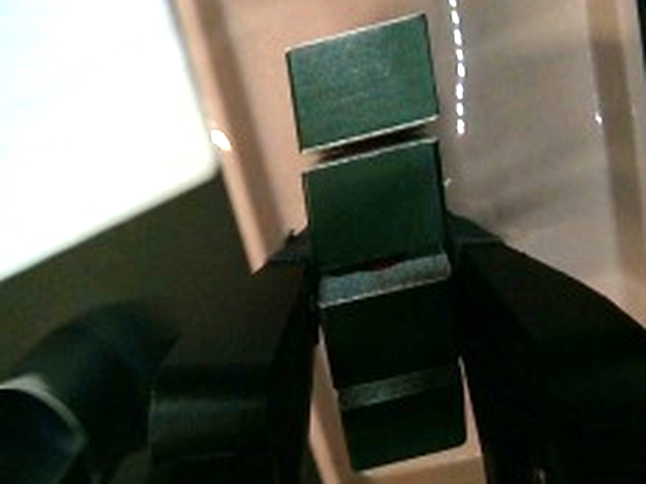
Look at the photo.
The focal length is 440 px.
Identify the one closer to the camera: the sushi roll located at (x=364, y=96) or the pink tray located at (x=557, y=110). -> sushi roll
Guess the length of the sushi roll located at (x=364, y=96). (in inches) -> 1.3
